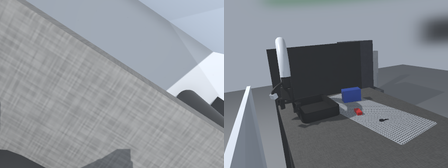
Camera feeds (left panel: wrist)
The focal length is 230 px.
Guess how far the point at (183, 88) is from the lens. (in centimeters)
91.2 cm
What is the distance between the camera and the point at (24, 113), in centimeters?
15.1 cm
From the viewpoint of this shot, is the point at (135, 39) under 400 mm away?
no
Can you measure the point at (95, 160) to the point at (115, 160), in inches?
0.5 in
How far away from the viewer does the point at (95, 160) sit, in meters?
0.155 m
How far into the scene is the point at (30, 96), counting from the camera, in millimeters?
148 mm
